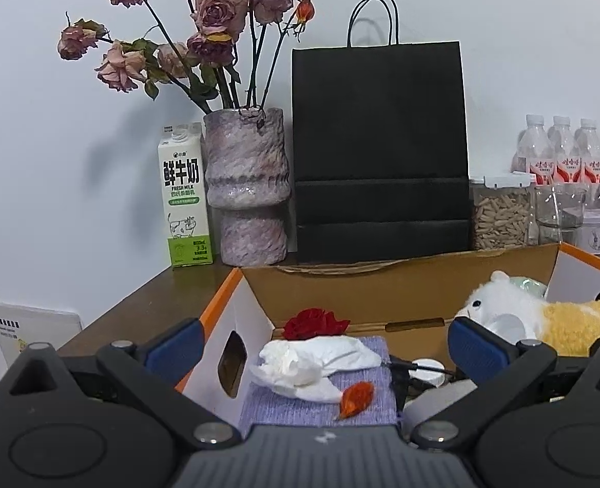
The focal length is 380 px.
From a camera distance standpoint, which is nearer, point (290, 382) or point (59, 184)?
point (290, 382)

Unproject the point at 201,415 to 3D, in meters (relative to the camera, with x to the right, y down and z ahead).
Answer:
(-0.019, 0.033, 0.067)

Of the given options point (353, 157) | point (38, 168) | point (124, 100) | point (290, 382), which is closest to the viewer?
point (290, 382)

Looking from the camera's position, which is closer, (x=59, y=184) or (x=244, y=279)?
(x=244, y=279)

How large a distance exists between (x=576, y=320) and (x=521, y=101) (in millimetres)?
546

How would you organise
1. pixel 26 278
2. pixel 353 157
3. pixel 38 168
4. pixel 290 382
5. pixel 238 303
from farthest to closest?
pixel 26 278 > pixel 38 168 > pixel 353 157 > pixel 238 303 > pixel 290 382

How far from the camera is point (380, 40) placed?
58.8cm

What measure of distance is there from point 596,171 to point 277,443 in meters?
0.733

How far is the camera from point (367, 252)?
0.561m

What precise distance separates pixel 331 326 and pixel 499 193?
1.207 ft

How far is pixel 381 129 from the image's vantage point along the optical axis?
0.523 metres

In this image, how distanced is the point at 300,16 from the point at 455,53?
231 millimetres

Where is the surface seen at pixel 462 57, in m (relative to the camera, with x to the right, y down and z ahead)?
(0.282, -0.326, 0.572)

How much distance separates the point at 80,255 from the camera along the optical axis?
0.782 m

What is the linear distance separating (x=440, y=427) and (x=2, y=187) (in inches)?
43.51

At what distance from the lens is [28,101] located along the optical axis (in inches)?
28.14

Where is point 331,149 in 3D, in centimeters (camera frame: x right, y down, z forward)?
(4.5, -13.6, 54.1)

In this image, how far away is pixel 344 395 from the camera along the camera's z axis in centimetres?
19.8

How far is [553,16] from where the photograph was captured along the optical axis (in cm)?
51.5

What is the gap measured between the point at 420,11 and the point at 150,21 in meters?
0.521

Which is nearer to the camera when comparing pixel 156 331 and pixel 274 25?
pixel 156 331

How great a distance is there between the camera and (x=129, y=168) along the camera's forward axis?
713mm

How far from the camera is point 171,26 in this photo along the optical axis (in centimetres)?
62.9
